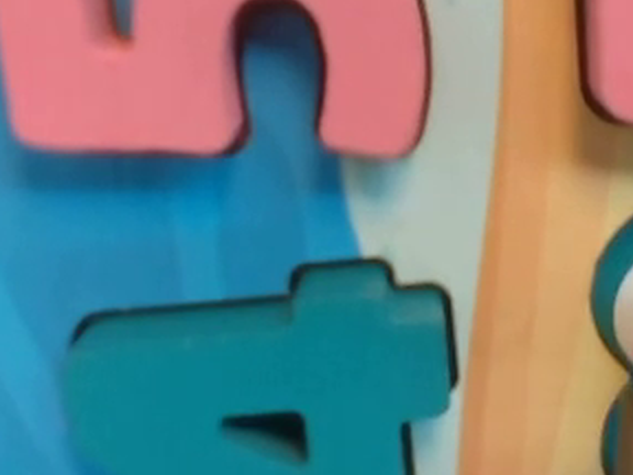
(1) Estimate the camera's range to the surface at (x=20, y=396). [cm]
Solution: That's 13.6 centimeters.
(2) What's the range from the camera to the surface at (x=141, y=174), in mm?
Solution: It's roughly 129 millimeters from the lens.
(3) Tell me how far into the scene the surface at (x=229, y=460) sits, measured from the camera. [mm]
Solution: Looks like 129 millimeters.
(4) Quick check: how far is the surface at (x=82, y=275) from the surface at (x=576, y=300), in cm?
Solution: Estimated: 4.8 centimeters.
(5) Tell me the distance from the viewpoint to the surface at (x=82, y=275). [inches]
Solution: 5.2 inches from the camera.
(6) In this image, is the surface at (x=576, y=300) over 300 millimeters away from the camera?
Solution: No.
